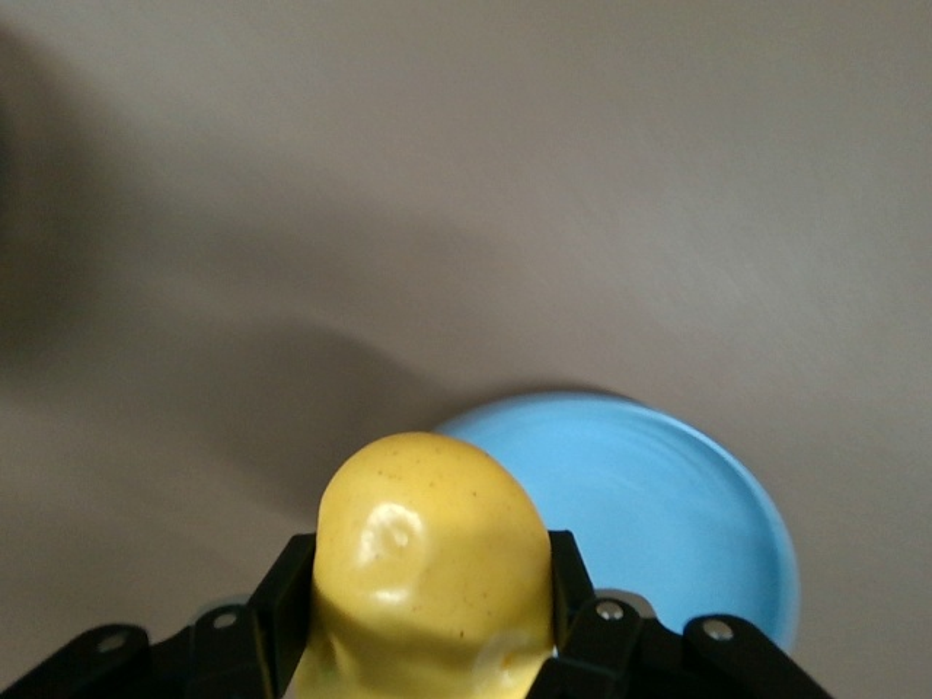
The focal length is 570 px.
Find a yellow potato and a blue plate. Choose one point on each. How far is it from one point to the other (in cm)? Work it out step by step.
Yellow potato: at (431, 561), depth ≈ 12.2 cm
Blue plate: at (672, 520), depth ≈ 26.6 cm
Difference in the image plane ≈ 11.0 cm
Depth difference = 26.6 - 12.2 = 14.4 cm
Distance = √(difference in the image plane² + depth difference²) = √(11.0² + 14.4²) = 18.1 cm
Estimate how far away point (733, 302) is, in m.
0.254
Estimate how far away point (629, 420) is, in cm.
25.4
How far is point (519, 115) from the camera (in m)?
0.244
